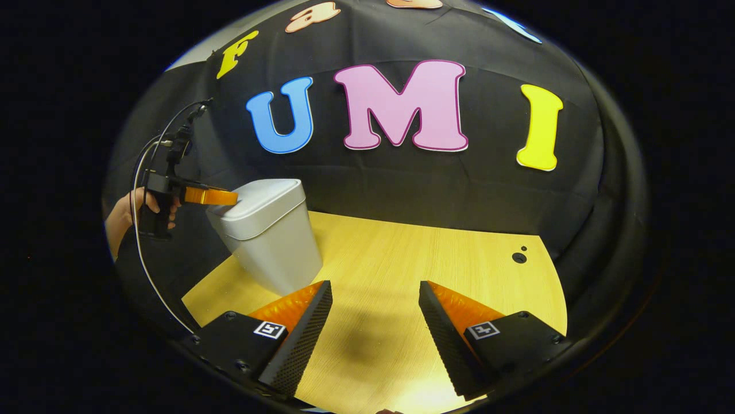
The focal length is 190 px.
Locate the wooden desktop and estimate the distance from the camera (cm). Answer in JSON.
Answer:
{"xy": [413, 270], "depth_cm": 48.7}

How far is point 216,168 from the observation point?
2.176ft

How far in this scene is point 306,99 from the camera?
0.475 meters

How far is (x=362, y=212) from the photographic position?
72.1cm

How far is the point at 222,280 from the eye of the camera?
462 millimetres

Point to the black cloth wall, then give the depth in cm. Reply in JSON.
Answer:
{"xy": [430, 184], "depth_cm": 53.5}

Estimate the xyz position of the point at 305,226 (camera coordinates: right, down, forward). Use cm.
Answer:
(-16.0, 3.9, 43.2)

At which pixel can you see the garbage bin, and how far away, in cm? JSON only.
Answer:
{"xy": [273, 241], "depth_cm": 33.0}

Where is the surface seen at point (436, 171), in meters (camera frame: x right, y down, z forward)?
(0.191, -0.136, 0.501)

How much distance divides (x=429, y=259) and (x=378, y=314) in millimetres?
245

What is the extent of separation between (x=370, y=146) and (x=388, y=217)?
1.013 ft

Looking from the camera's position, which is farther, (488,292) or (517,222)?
(517,222)

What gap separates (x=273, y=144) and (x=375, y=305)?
735mm

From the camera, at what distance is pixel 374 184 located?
613 millimetres

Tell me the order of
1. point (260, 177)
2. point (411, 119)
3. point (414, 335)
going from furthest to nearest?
1. point (260, 177)
2. point (411, 119)
3. point (414, 335)

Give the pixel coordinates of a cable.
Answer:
(138, 253)

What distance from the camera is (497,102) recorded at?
0.983 ft

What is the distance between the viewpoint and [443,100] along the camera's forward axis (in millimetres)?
360

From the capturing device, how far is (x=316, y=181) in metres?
0.681

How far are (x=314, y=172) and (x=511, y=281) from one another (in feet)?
2.540

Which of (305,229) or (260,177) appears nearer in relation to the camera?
(305,229)
